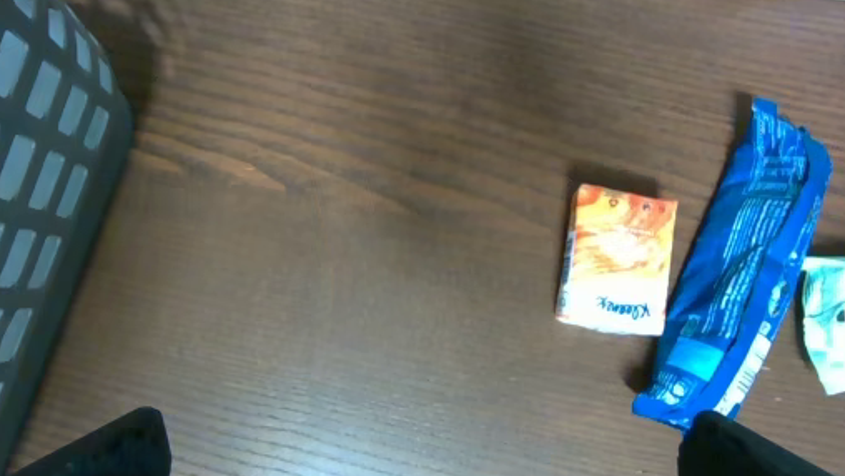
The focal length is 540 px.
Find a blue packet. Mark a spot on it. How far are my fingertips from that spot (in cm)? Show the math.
Where the fingertips would meet: pixel (417, 441), depth ≈ 9.5 cm
Blue packet: pixel (737, 282), depth ≈ 28.5 cm
Ahead = object depth - fingertip depth = 28.5 - 9.5 = 19.0 cm
Right of the fingertips ≈ 16.8 cm
Down from the fingertips ≈ -1.7 cm
Straight-line distance = sqrt(ahead^2 + right^2 + down^2) = sqrt(19.0^2 + 16.8^2 + (-1.7)^2) = 25.4 cm
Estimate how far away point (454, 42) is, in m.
0.338
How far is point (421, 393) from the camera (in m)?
0.307
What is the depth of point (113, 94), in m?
0.287
